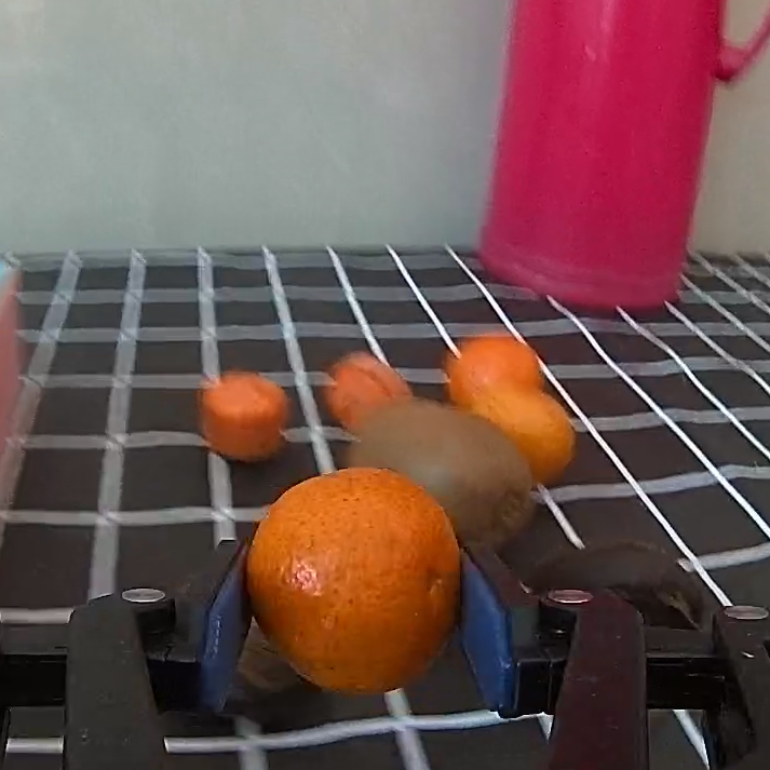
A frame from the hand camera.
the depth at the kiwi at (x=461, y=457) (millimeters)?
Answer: 233 millimeters
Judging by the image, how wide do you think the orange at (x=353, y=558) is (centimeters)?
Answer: 3.4 centimeters
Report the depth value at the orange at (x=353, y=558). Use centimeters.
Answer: 11.8 centimeters
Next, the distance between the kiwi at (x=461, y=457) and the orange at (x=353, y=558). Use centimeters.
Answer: 11.8 centimeters
